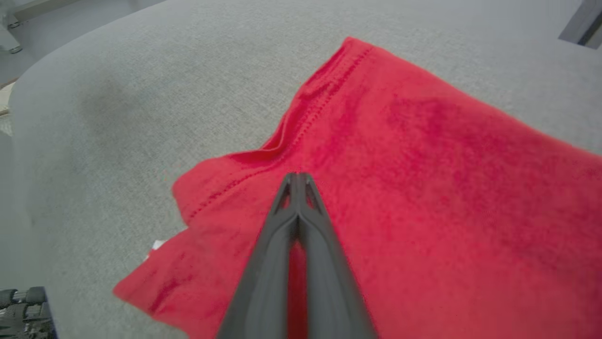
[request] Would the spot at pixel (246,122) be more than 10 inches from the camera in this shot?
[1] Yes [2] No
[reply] [2]
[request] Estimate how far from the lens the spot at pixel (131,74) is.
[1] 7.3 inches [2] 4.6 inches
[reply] [1]
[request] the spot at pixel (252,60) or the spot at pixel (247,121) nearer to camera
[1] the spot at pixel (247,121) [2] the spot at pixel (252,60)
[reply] [1]
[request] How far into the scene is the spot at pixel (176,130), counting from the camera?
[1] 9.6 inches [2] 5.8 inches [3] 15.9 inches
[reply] [2]
